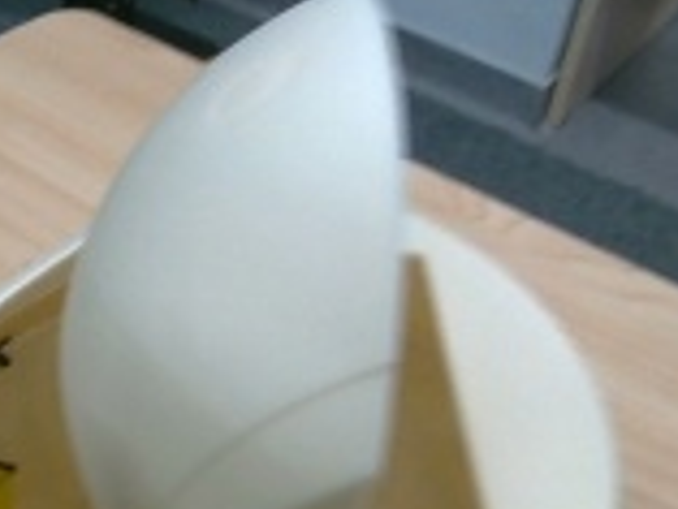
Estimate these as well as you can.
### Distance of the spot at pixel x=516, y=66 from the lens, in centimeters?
The depth is 160.2 centimeters.

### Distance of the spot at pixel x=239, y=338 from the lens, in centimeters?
The depth is 10.0 centimeters.

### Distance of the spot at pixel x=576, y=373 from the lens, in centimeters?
The depth is 16.3 centimeters.

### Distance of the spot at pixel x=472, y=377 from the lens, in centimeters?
The depth is 16.1 centimeters.

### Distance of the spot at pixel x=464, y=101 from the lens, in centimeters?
The depth is 166.0 centimeters.

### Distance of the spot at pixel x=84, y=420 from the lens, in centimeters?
The depth is 11.8 centimeters.

